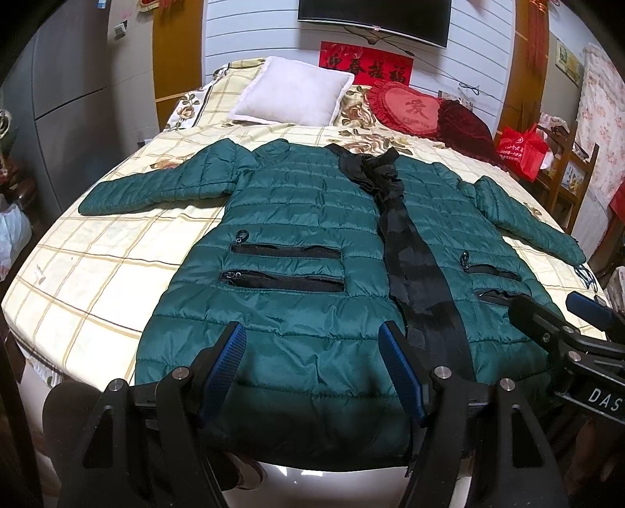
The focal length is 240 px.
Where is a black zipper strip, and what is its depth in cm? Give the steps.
Position in the image: (250, 279)
Opposite edges: (220, 277), (344, 286)
Size in pixels = √((344 - 220)² + (286 - 277)²) = 124 px
Physical size ≈ 11.5 cm
Distance = focal length · physical size / size in pixels = 240 · 11.5 / 124 = 22.3 cm
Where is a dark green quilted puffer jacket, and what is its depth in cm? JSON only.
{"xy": [311, 399], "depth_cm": 13.7}
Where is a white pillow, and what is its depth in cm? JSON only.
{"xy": [296, 92], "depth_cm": 74.6}
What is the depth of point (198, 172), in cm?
34.6
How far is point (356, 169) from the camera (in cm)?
42.2
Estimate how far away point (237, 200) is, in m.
0.315
